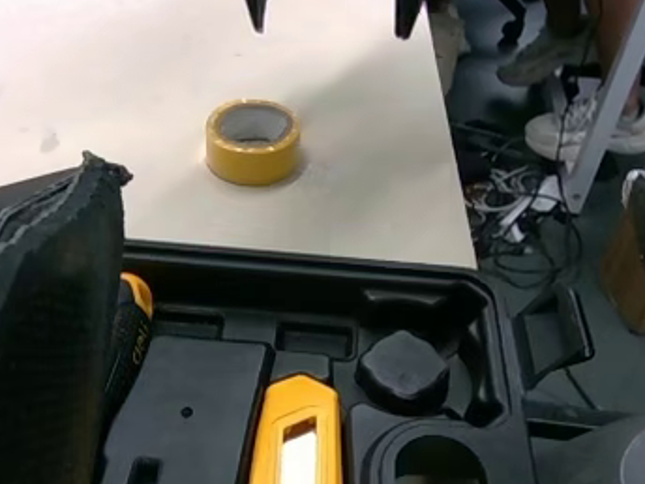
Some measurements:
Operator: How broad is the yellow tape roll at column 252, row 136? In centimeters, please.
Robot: 4.2 cm
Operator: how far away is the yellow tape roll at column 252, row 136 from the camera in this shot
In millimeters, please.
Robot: 348 mm
